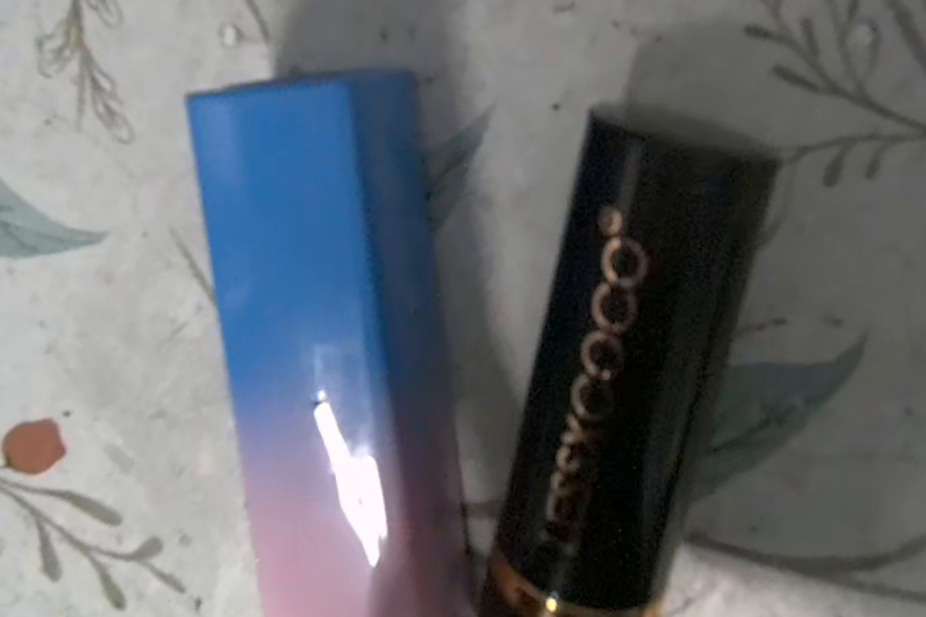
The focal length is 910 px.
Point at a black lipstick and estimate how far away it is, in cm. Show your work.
Pixel: (613, 428)
Edges: (512, 466), (686, 507)
Size in the image = √((686 - 512)² + (507 - 466)²) = 179 px
Physical size ≈ 1.8 cm
Depth = focal length × physical size / size in the image = 910 × 1.8 / 179 = 9.2 cm
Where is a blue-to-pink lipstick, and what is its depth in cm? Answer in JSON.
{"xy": [327, 375], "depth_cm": 9.2}
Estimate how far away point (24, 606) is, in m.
0.134
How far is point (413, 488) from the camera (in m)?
0.096
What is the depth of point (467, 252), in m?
0.108
